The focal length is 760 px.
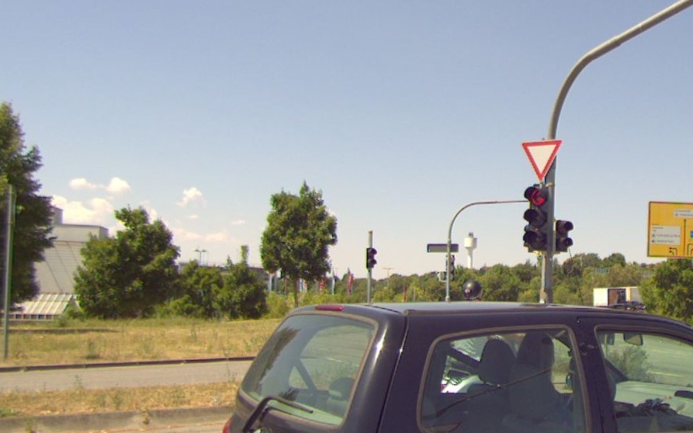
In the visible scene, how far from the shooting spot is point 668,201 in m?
46.8

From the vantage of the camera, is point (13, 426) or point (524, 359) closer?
point (524, 359)

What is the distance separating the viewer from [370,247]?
22.6 metres

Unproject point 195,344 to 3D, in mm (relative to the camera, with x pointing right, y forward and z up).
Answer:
(-3366, 18457, -2877)

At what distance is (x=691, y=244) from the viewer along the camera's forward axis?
46356 mm

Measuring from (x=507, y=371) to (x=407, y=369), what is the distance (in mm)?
706

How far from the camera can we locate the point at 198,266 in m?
67.7

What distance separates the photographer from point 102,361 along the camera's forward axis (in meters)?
15.4

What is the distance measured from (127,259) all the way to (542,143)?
108 ft

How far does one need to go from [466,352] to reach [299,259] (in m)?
41.1

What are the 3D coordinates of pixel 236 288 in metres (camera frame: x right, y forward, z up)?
(-7.24, 54.22, -4.76)

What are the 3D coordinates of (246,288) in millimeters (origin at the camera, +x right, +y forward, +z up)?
(-6606, 54548, -4823)

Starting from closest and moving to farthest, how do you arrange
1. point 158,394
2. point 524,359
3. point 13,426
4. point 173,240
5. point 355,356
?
point 355,356, point 524,359, point 13,426, point 158,394, point 173,240

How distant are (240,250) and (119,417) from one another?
4767cm

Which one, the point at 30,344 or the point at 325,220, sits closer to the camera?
the point at 30,344

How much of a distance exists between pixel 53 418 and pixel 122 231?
36.1 meters

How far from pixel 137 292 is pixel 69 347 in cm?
2712

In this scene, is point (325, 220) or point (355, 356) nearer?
point (355, 356)

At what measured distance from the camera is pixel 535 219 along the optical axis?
13.7m

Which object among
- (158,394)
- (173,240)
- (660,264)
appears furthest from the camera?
(660,264)

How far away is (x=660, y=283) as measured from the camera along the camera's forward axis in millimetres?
59097

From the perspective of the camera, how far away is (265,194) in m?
47.2

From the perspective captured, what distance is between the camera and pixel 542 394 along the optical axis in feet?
12.4
